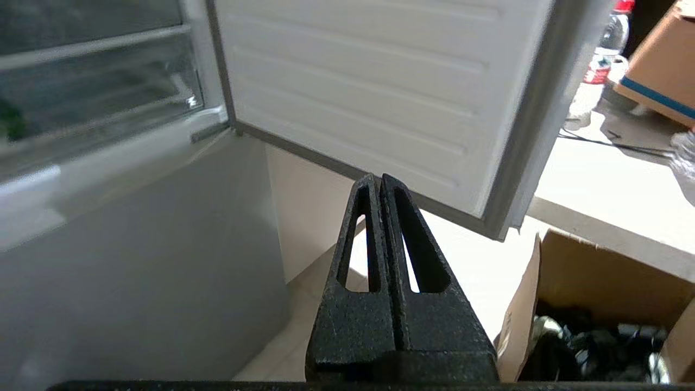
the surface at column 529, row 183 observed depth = 38.9 centimetres
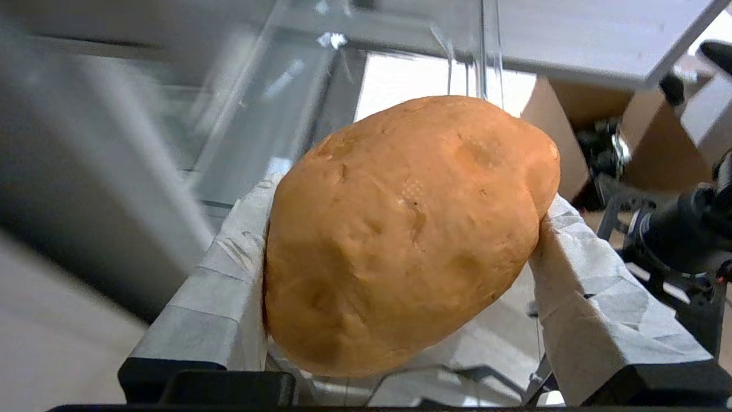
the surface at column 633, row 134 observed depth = 123.5 centimetres
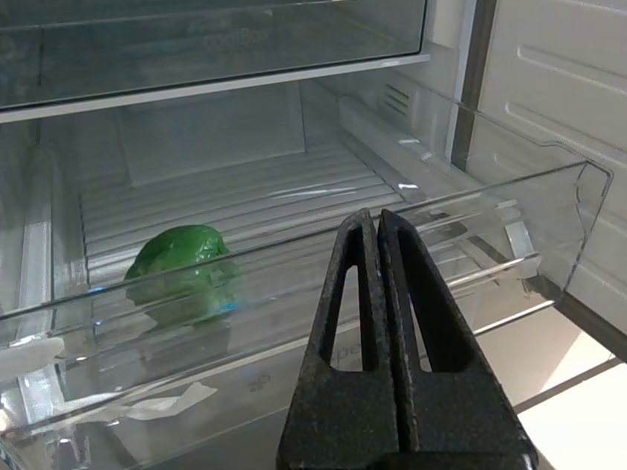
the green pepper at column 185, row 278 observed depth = 24.4 centimetres
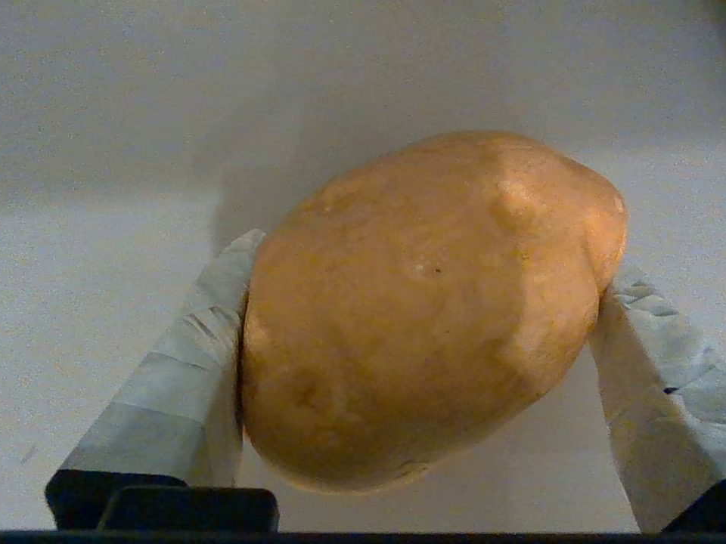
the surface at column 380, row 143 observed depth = 18.6 centimetres
